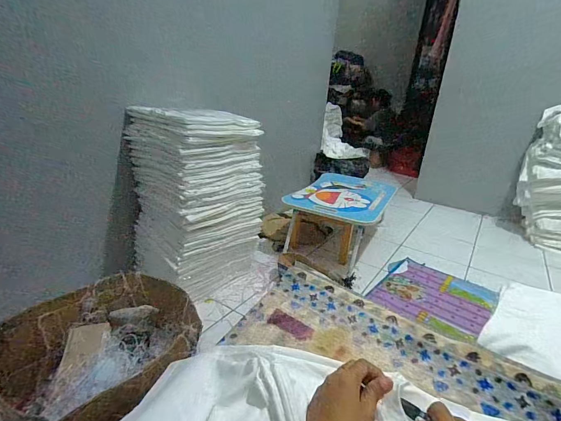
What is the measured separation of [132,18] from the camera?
1086 mm

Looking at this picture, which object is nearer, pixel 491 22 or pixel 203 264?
pixel 203 264

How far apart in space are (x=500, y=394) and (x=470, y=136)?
2352 millimetres

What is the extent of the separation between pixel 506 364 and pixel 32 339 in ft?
2.563

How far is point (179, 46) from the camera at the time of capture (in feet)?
4.348

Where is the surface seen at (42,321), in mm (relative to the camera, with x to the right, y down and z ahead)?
(-447, 208, 611)

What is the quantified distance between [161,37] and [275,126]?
2.650 feet

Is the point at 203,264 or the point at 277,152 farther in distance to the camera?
the point at 277,152

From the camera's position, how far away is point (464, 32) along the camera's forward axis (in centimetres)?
208.6

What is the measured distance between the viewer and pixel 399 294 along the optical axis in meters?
1.252

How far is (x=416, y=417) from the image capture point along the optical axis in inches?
14.96

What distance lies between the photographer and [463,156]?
2.441 metres

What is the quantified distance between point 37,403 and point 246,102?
1.500 metres

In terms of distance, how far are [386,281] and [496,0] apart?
180.7cm

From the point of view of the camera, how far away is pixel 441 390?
0.429 meters

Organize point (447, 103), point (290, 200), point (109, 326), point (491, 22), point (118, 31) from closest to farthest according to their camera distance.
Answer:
point (109, 326)
point (118, 31)
point (290, 200)
point (491, 22)
point (447, 103)

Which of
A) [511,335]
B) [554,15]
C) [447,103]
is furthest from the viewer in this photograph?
[447,103]

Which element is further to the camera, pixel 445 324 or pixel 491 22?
pixel 491 22

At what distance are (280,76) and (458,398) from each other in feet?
5.563

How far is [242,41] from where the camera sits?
5.181 ft

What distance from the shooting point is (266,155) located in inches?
75.02

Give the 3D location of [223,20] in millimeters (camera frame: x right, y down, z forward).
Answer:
(-253, -835, 1447)

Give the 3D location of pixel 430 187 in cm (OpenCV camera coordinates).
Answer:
(117.5, -17.9, 259.2)
